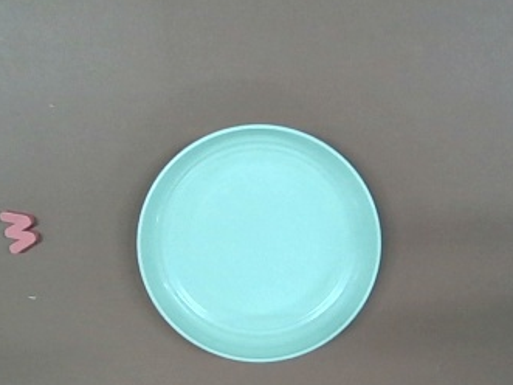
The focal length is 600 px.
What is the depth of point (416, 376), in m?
0.554
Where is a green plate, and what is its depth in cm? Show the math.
Location: (259, 242)
Endpoints: (173, 329), (344, 157)
Size in the image = √((344 − 173)² + (329 − 157)²) = 243 px
Physical size ≈ 20.1 cm
Distance from the camera = focal length × physical size ÷ size in the image = 600 × 20.1 ÷ 243 = 49.6 cm
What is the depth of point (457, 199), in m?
0.513
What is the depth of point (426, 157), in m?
0.502
